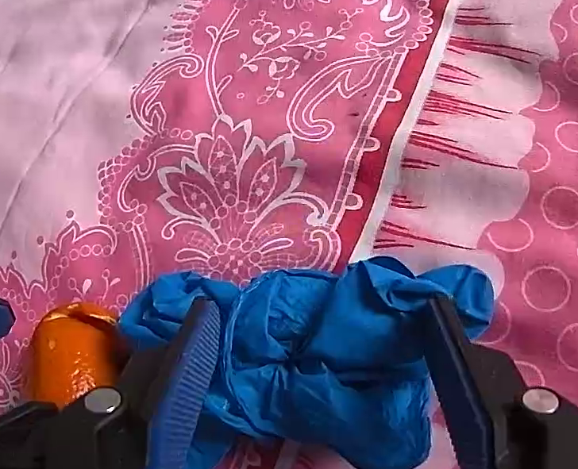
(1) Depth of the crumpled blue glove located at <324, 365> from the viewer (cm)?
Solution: 12.5
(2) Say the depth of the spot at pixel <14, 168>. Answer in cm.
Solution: 23.2
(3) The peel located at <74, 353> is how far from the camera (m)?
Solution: 0.153
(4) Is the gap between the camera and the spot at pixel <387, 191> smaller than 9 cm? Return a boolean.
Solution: false
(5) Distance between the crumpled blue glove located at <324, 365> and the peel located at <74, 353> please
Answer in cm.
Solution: 8.8
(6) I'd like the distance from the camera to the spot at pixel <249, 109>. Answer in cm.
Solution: 19.7
